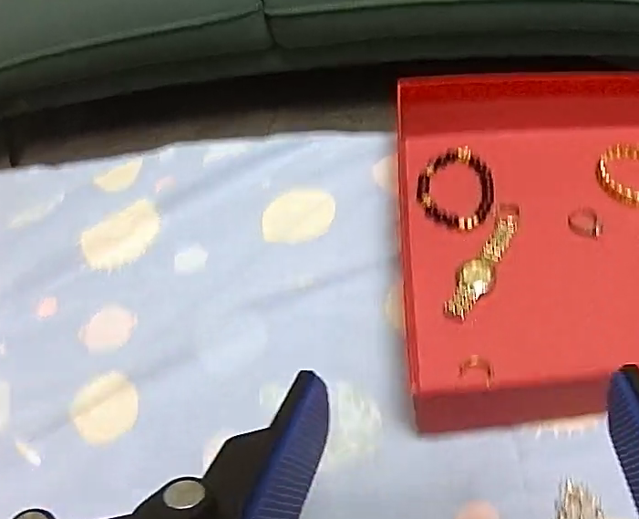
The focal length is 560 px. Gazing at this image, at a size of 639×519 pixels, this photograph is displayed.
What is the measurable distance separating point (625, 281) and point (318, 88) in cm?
100.9

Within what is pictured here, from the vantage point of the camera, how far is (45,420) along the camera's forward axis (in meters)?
0.31

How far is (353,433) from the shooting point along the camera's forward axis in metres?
0.27

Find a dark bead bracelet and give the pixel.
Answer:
[457, 187]

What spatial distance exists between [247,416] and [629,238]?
25.3 centimetres

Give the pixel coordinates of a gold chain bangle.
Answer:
[637, 173]

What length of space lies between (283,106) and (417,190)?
0.88m

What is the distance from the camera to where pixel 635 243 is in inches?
12.29

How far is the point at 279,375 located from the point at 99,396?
0.371ft

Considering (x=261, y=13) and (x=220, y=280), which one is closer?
(x=220, y=280)

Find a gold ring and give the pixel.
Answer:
(475,369)

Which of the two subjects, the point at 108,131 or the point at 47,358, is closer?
the point at 47,358

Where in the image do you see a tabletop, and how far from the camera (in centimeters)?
(122, 285), 36.8 centimeters

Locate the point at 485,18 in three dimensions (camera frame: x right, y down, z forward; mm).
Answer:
(244, -378, 799)

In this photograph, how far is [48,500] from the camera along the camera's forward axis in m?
0.27

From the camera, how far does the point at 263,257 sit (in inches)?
14.23

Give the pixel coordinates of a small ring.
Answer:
(584,223)

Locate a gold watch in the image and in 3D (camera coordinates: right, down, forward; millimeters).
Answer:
[482, 272], at (92, 7, 311)

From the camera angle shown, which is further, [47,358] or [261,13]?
[261,13]

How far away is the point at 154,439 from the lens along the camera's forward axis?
0.953ft

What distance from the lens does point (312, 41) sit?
88.8 cm

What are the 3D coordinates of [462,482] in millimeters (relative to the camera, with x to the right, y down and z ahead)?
(62, 105, 244)

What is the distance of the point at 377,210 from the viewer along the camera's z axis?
371 millimetres
